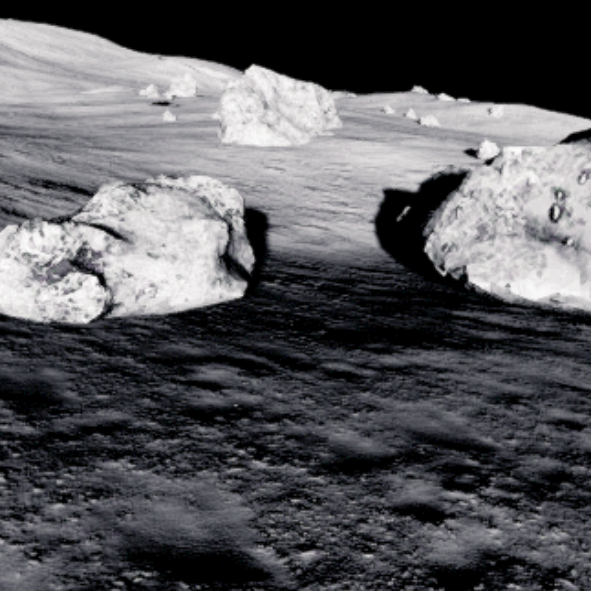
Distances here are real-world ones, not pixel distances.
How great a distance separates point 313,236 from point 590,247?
17.1 m

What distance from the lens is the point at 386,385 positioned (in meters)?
10.3

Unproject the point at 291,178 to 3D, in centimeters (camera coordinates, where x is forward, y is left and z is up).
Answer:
(4425, 5, 890)

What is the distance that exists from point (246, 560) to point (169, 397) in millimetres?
3650

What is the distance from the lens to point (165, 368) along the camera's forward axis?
393 inches

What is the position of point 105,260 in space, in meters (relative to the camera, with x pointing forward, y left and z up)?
(11.71, 3.40, 0.70)

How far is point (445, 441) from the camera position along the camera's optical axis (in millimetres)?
8303

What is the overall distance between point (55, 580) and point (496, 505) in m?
4.46

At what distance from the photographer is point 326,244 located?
96.4ft

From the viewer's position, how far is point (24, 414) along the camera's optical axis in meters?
7.94

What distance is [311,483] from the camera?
6.97 metres

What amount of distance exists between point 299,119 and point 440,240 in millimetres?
46129

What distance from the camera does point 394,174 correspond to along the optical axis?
47351mm

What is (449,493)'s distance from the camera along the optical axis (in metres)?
6.99

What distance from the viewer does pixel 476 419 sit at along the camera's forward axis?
9158 millimetres

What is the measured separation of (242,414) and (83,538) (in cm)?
308

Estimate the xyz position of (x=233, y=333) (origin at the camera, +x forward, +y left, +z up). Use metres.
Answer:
(12.29, 1.14, -0.73)

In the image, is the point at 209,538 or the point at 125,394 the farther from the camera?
the point at 125,394

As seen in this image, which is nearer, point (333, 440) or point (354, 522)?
point (354, 522)

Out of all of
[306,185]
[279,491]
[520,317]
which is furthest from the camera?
[306,185]

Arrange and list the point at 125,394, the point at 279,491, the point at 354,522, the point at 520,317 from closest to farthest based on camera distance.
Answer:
the point at 354,522
the point at 279,491
the point at 125,394
the point at 520,317

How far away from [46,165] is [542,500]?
1385 inches

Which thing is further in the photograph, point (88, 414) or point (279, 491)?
point (88, 414)
